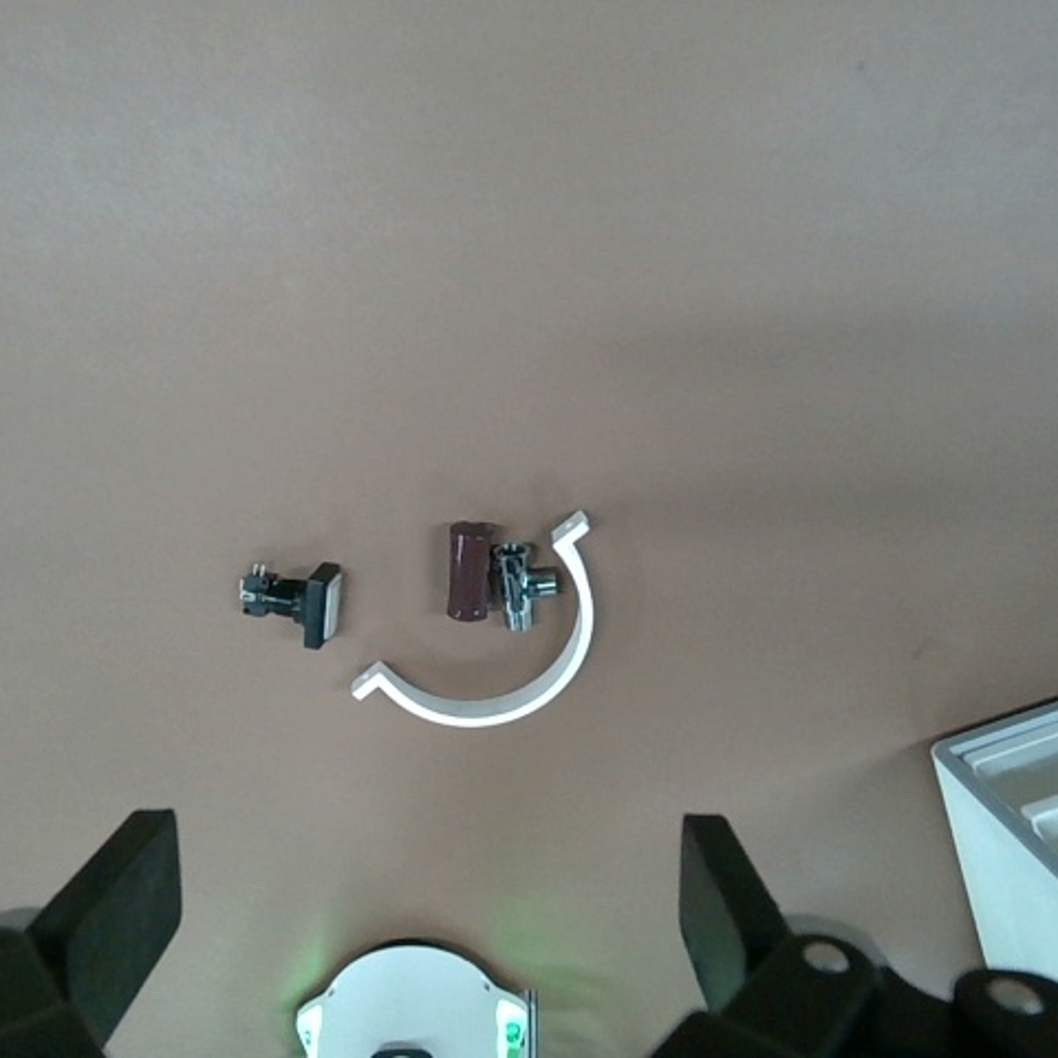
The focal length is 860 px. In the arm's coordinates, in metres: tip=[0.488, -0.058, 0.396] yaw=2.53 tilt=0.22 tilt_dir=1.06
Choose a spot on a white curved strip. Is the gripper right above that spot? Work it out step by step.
White curved strip: pixel (508, 706)
Going straight down, the gripper lands at: (452, 447)
Gap right in the picture ≈ 0.034 m
Gap up in the picture ≈ -0.184 m
Picture right, in the arm's axes = (cos(yaw), sin(yaw)) = (cos(2.53), sin(2.53)) = (-0.819, 0.574)
Picture up, in the arm's axes = (-sin(yaw), cos(yaw)) = (-0.574, -0.819)
Move = gap right × picture right + gap up × picture up = 0.034 × (-0.819, 0.574) + (-0.184) × (-0.574, -0.819) = (0.078, 0.170) m
New position = tip + move = (0.488, -0.058) + (0.078, 0.170) = (0.566, 0.112) m
Length of the move = √(0.078² + 0.170²) = 0.187 m
Lined up (within 0.02 m)? 0.187 ≥ 0.02, so no
